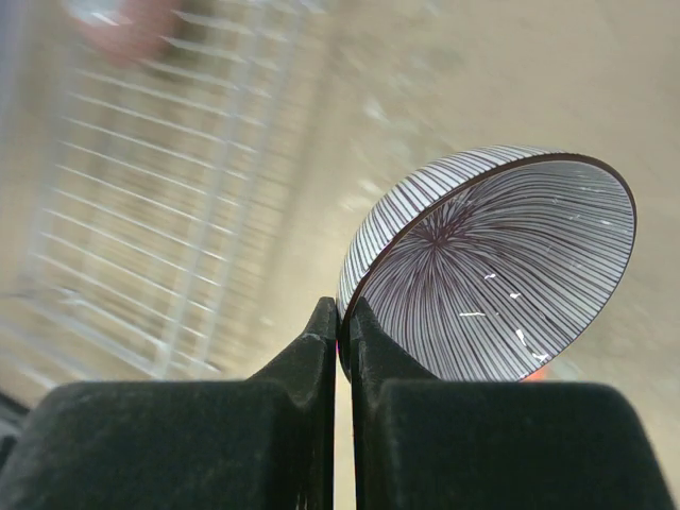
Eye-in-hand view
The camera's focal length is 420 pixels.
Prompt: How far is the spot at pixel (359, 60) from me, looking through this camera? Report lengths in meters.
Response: About 0.397 m

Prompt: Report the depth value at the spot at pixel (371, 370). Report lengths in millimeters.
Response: About 82 mm

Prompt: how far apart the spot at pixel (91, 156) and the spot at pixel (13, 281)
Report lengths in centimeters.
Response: About 21.3 cm

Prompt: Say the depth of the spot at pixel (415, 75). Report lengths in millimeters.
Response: About 381 mm

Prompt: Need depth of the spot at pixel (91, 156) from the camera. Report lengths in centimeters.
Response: About 50.6 cm

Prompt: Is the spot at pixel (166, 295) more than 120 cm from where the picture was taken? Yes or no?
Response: No

